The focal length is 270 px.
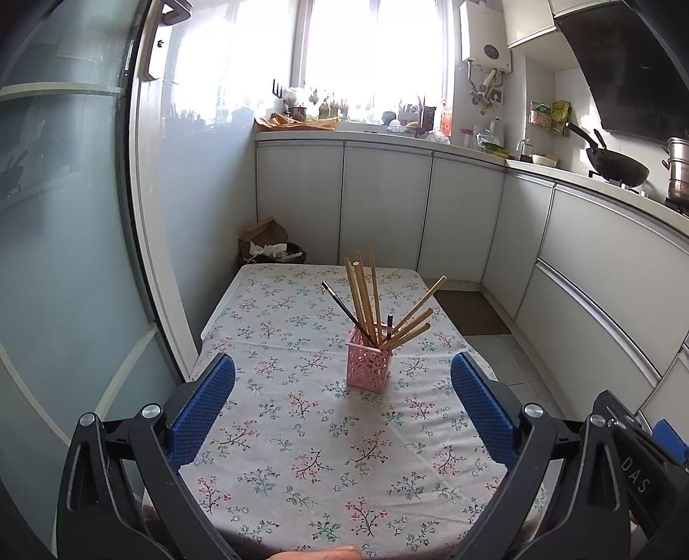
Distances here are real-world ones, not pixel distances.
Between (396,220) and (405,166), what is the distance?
249 mm

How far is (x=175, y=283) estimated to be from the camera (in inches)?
15.03

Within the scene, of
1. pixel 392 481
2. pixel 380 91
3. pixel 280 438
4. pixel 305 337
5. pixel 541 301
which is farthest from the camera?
pixel 380 91

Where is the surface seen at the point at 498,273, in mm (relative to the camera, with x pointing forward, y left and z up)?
(1135, -743, 44)

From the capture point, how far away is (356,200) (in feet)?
3.644

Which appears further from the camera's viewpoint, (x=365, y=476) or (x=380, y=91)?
(x=380, y=91)

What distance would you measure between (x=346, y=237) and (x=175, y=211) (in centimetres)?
78.4

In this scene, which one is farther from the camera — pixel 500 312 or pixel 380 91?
pixel 380 91

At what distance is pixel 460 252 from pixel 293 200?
2.711 feet

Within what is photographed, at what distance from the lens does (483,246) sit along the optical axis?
1.198 meters

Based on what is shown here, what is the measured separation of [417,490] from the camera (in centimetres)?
25.9

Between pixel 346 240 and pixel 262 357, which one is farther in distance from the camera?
pixel 346 240

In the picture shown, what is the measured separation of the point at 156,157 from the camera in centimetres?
28.4

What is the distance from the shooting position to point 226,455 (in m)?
0.287

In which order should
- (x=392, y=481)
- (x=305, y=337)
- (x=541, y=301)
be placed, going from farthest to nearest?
(x=541, y=301) > (x=305, y=337) > (x=392, y=481)

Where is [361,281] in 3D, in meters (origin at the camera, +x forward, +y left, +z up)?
(0.430, -0.027, 0.001)

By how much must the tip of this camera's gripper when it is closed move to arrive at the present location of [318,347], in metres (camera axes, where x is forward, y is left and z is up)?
(0.385, 0.052, -0.094)

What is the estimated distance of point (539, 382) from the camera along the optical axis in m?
0.761

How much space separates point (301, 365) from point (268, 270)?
0.394 meters

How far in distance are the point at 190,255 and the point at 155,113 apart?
0.422 metres

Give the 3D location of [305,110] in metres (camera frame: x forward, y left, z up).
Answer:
(1.374, 0.237, 1.054)

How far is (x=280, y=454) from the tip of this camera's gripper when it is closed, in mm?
281

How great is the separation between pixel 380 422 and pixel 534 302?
849 mm

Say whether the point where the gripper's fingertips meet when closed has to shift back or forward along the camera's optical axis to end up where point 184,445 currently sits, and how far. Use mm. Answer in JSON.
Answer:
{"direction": "back", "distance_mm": 69}

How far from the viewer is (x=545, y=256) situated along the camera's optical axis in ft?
2.568

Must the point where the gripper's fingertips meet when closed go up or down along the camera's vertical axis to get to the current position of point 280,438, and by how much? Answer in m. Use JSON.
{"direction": "down", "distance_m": 0.189}

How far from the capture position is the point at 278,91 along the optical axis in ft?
3.671
